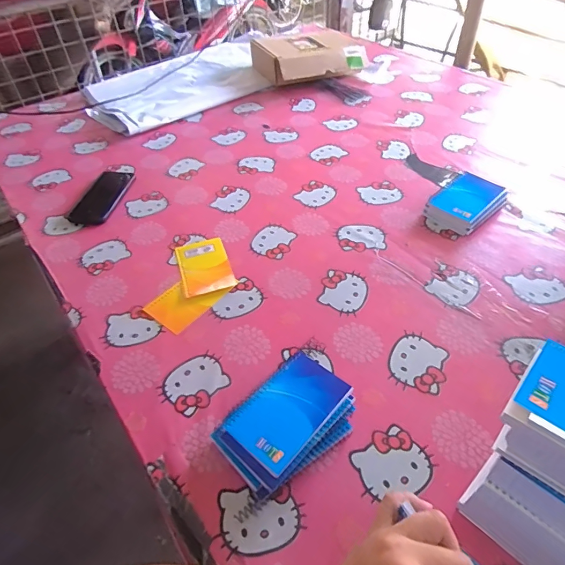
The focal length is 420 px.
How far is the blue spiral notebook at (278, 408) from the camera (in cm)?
47.5
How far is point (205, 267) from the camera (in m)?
0.688
